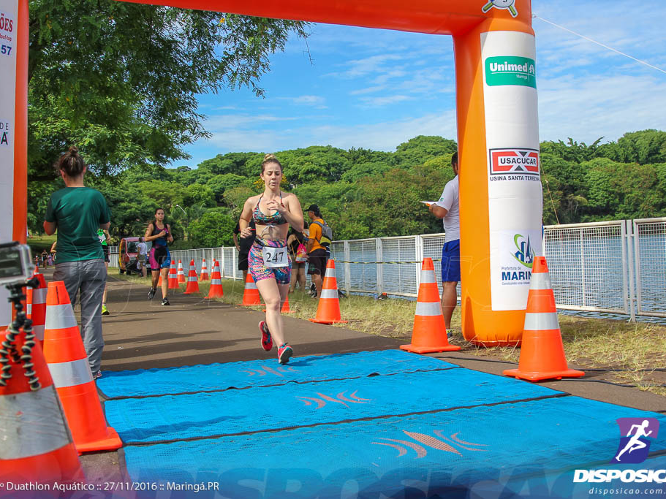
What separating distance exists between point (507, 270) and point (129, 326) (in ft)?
19.8

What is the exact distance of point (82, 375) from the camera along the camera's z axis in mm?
3504

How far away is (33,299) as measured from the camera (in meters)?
4.45

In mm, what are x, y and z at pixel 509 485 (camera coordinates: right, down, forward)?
(753, 1004, 2619)

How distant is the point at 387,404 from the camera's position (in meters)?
4.11

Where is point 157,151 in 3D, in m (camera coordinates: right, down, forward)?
(-4.70, -2.62, 16.60)

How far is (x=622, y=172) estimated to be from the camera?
5291cm

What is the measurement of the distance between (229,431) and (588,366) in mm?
3265

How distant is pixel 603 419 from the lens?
11.7 feet

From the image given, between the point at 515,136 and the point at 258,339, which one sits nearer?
the point at 515,136

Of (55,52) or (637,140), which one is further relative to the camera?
(637,140)

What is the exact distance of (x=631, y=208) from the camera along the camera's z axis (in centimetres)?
5110

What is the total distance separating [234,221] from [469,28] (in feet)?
135

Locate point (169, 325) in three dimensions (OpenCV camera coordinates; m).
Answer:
(-2.53, 1.18, 9.61)

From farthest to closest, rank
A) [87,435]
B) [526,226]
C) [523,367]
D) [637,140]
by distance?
[637,140] > [526,226] > [523,367] > [87,435]

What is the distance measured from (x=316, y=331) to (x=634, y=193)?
50.2 meters

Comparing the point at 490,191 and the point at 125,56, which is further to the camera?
the point at 125,56

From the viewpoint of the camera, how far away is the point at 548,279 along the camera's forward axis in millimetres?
5047

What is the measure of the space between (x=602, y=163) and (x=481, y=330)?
57.5 meters

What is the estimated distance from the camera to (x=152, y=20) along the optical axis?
1279 centimetres

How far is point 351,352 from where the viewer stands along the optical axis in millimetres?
6455

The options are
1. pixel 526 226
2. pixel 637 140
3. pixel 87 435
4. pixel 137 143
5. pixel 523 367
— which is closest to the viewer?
pixel 87 435

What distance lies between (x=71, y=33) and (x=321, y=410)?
10.1m
